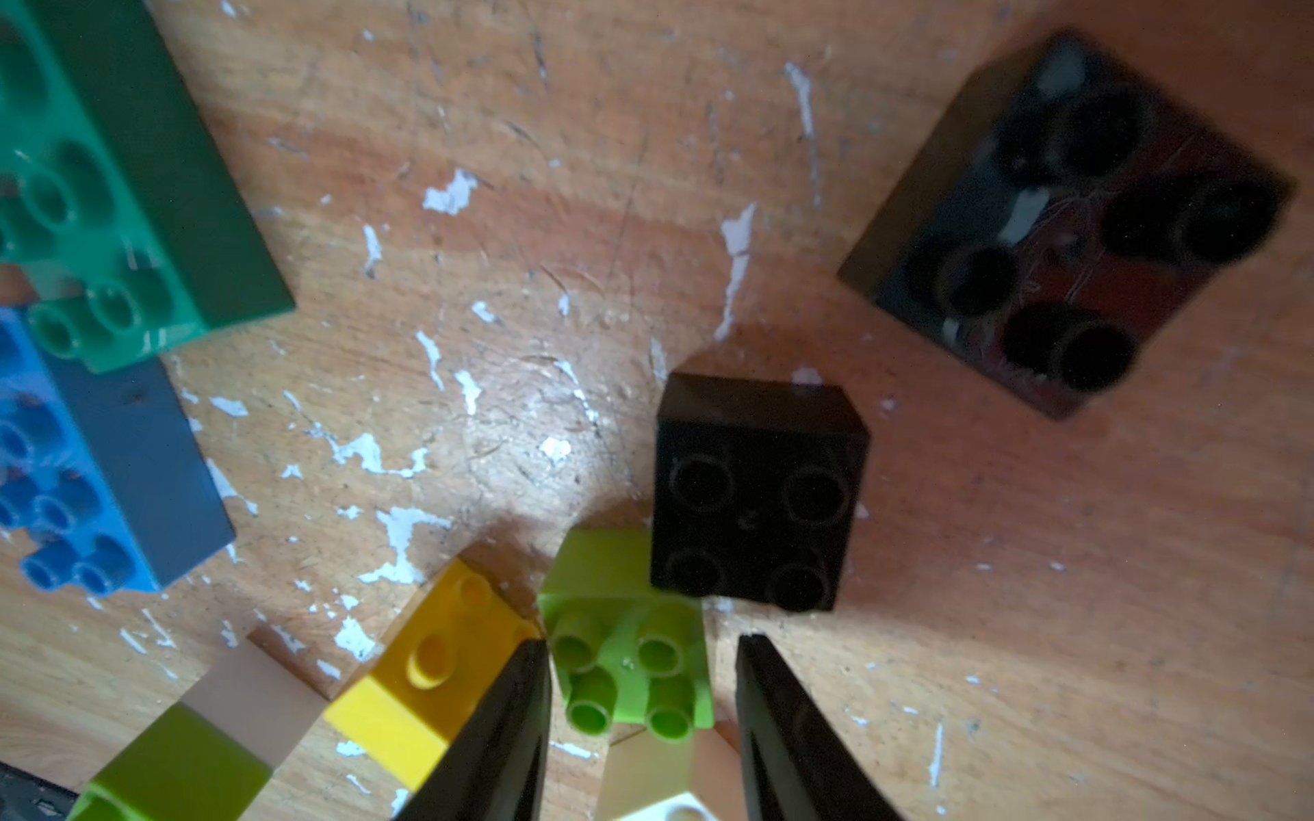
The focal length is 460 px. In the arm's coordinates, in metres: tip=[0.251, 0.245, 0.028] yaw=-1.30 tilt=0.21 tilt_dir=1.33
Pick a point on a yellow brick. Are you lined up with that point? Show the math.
Yellow brick: at (404, 711)
Where the gripper would land: (646, 662)
Offset right in the image ≈ -0.044 m
Offset up in the image ≈ -0.003 m
Image right, in the arm's axes = (cos(yaw), sin(yaw)) = (cos(-1.30), sin(-1.30)) = (0.267, -0.964)
Image up, in the arm's axes = (-sin(yaw), cos(yaw)) = (0.964, 0.267)
Move = offset right × image right + offset up × image up = -0.044 × (0.267, -0.964) + (-0.003) × (0.964, 0.267) = (-0.015, 0.042) m
Goal = tip + move = (0.251, 0.245) + (-0.015, 0.042) = (0.236, 0.287) m
Distance to move = √((-0.015)² + 0.042²) = 0.045 m
Lined up (within 0.02 m)? 0.045 ≥ 0.02, so no
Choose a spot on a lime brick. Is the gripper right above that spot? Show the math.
Lime brick: at (627, 637)
Where the gripper would land: (646, 662)
Offset right in the image ≈ -0.003 m
Offset up in the image ≈ 0.009 m
Image right, in the arm's axes = (cos(yaw), sin(yaw)) = (cos(-1.30), sin(-1.30)) = (0.267, -0.964)
Image up, in the arm's axes = (-sin(yaw), cos(yaw)) = (0.964, 0.267)
Move = offset right × image right + offset up × image up = -0.003 × (0.267, -0.964) + 0.009 × (0.964, 0.267) = (0.008, 0.005) m
Goal = tip + move = (0.251, 0.245) + (0.008, 0.005) = (0.259, 0.250) m
Distance to move = √(0.008² + 0.005²) = 0.009 m
Lined up (within 0.02 m)? 0.009 < 0.02, so yes
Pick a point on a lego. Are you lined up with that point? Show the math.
Lego: at (759, 446)
Where the gripper would land: (646, 662)
Offset right in the image ≈ 0.019 m
Offset up in the image ≈ 0.050 m
Image right, in the arm's axes = (cos(yaw), sin(yaw)) = (cos(-1.30), sin(-1.30)) = (0.267, -0.964)
Image up, in the arm's axes = (-sin(yaw), cos(yaw)) = (0.964, 0.267)
Move = offset right × image right + offset up × image up = 0.019 × (0.267, -0.964) + 0.050 × (0.964, 0.267) = (0.053, -0.005) m
Goal = tip + move = (0.251, 0.245) + (0.053, -0.005) = (0.304, 0.240) m
Distance to move = √(0.053² + (-0.005)²) = 0.053 m
Lined up (within 0.02 m)? 0.053 ≥ 0.02, so no
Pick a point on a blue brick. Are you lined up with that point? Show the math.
Blue brick: at (107, 488)
Where the gripper would land: (646, 662)
Offset right in the image ≈ -0.120 m
Offset up in the image ≈ 0.027 m
Image right, in the arm's axes = (cos(yaw), sin(yaw)) = (cos(-1.30), sin(-1.30)) = (0.267, -0.964)
Image up, in the arm's axes = (-sin(yaw), cos(yaw)) = (0.964, 0.267)
Move = offset right × image right + offset up × image up = -0.120 × (0.267, -0.964) + 0.027 × (0.964, 0.267) = (-0.006, 0.123) m
Goal = tip + move = (0.251, 0.245) + (-0.006, 0.123) = (0.245, 0.368) m
Distance to move = √((-0.006)² + 0.123²) = 0.123 m
Lined up (within 0.02 m)? 0.123 ≥ 0.02, so no
